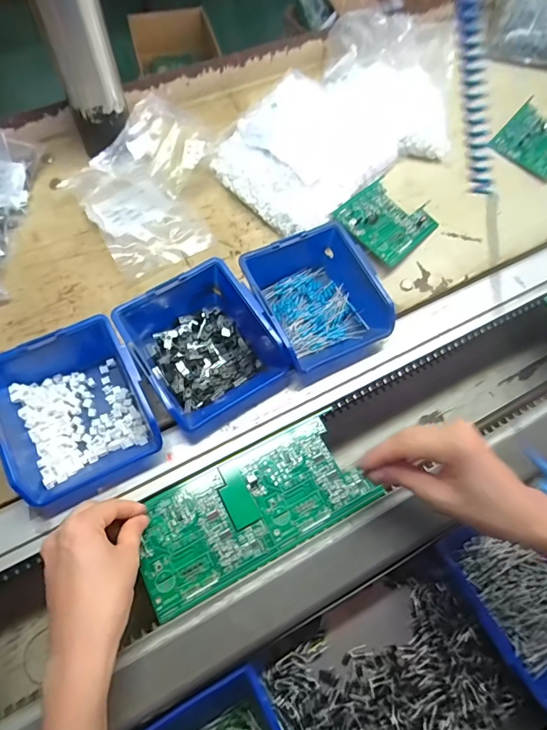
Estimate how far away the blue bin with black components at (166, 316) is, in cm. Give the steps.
Endpoints: (166, 282), (245, 411)
Actual size ≈ 14.7 cm
Size in pixels = √((245 − 166)² + (411 − 282)²) = 151 px
Focal length ≈ 440 px
Distance = focal length × actual size ÷ size in pixels = 440 × 14.7 ÷ 151 = 42.8 cm
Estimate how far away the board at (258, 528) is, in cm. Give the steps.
Endpoints: (157, 620), (382, 488)
Actual size ≈ 23.4 cm
Size in pixels = √((382 − 157)² + (620 − 488)²) = 261 px
Distance = focal length × actual size ÷ size in pixels = 440 × 23.4 ÷ 261 = 39.4 cm
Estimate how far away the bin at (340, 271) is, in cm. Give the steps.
Endpoints: (291, 236), (357, 362)
Actual size ≈ 14.6 cm
Size in pixels = √((357 − 291)² + (362 − 236)²) = 142 px
Distance = focal length × actual size ÷ size in pixels = 440 × 14.6 ÷ 142 = 45.2 cm
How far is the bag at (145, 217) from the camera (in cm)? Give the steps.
Endpoints: (87, 167), (161, 270)
Actual size ≈ 14.7 cm
Size in pixels = √((161 − 87)² + (270 − 167)²) = 127 px
Distance = focal length × actual size ÷ size in pixels = 440 × 14.7 ÷ 127 = 50.9 cm
